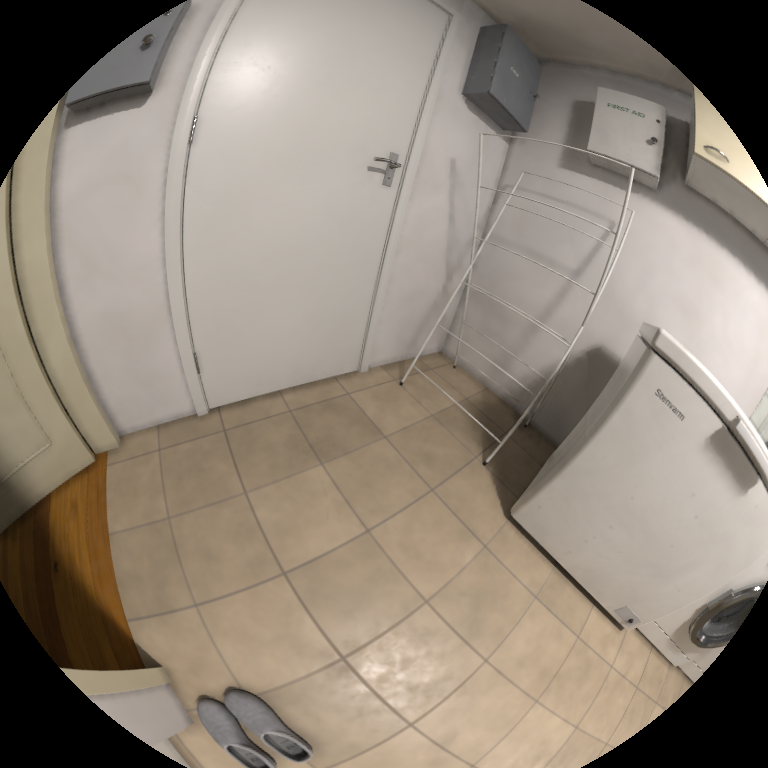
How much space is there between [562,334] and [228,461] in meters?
1.616

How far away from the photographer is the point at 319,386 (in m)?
1.236

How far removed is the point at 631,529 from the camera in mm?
439

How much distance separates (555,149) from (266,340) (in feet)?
5.744

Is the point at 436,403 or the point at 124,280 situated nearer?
the point at 124,280

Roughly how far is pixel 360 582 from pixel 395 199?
1.362 metres

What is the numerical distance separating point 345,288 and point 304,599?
111.6 cm

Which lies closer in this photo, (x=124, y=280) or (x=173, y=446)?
(x=124, y=280)

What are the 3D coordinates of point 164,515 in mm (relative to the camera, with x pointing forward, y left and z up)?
(552, 712, -427)

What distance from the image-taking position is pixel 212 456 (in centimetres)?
78.8

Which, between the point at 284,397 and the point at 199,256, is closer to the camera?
the point at 199,256

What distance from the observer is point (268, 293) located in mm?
834

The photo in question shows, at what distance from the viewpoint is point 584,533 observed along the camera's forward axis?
1.893 feet

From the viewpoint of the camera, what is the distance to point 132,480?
57.9 centimetres

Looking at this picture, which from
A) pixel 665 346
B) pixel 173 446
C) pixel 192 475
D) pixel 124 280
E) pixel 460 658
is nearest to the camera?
pixel 665 346

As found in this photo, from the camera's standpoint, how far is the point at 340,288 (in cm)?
101.4

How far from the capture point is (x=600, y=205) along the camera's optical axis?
2.372ft

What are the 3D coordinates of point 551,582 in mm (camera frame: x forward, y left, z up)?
(626, -627, -744)

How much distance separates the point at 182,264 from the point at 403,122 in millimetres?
944

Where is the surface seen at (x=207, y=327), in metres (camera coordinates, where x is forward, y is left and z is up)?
(0.752, 0.619, 0.198)

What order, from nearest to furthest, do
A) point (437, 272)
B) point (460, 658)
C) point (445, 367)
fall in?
point (460, 658) → point (437, 272) → point (445, 367)

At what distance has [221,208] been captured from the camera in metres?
0.545

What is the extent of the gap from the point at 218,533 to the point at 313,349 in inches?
32.85
